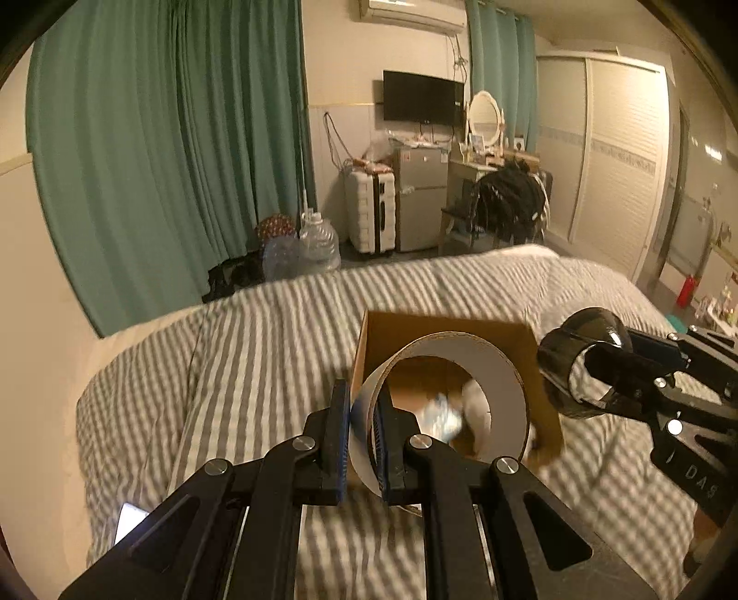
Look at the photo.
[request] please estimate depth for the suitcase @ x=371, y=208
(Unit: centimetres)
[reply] 183.7
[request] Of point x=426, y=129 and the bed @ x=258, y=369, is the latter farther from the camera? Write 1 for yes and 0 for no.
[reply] 0
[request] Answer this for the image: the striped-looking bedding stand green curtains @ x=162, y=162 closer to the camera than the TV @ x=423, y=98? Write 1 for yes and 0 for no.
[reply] 1
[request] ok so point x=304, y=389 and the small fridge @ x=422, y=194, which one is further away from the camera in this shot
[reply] small fridge @ x=422, y=194
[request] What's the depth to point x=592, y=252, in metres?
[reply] 1.904
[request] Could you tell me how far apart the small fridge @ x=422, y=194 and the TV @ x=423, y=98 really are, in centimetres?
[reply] 87.6
